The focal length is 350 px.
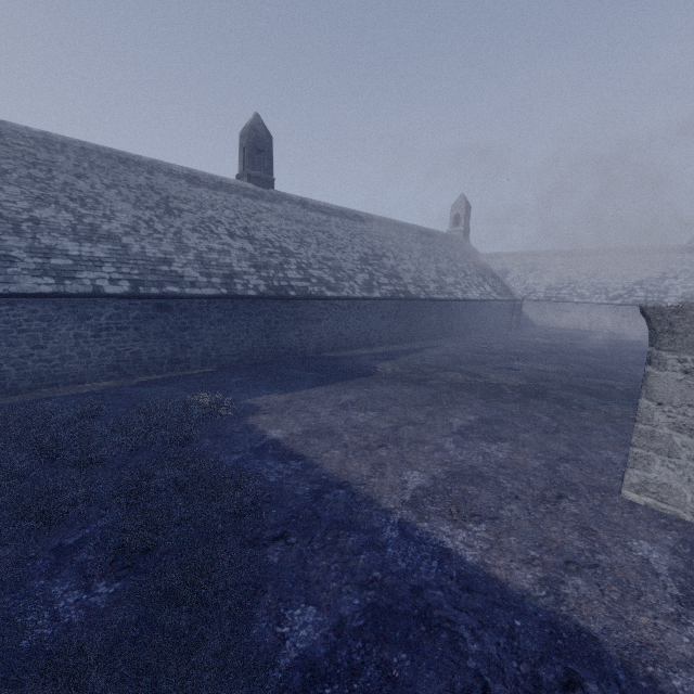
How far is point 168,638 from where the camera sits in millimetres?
3152

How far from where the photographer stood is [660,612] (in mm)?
3809

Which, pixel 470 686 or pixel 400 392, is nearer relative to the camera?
pixel 470 686

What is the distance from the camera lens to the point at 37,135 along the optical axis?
13.9 metres

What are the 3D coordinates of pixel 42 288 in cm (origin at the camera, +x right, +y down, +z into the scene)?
(-870, -166, 993)

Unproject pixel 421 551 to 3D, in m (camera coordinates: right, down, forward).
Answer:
(0.97, 2.68, 4.55)

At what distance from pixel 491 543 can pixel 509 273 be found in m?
46.1

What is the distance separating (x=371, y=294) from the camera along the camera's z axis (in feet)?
63.2

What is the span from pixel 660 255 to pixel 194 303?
45434mm

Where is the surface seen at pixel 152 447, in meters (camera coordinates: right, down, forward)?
(-3.96, 2.04, 7.07)

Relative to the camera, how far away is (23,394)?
988 cm

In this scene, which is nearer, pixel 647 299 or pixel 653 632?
pixel 653 632

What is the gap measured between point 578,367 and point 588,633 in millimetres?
16162

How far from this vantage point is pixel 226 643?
9.55 ft

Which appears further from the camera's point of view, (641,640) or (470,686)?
(641,640)

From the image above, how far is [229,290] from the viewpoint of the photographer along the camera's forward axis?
13781 mm

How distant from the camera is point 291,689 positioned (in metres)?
2.94

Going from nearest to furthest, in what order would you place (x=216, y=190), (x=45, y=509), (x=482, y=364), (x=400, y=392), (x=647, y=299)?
(x=45, y=509), (x=400, y=392), (x=482, y=364), (x=216, y=190), (x=647, y=299)

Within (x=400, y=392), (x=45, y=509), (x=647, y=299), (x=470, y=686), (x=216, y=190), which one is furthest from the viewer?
(x=647, y=299)

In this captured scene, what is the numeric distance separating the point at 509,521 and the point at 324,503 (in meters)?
2.81

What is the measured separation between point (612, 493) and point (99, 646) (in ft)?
24.4

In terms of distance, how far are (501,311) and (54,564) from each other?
32.5 m

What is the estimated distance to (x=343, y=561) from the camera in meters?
4.33
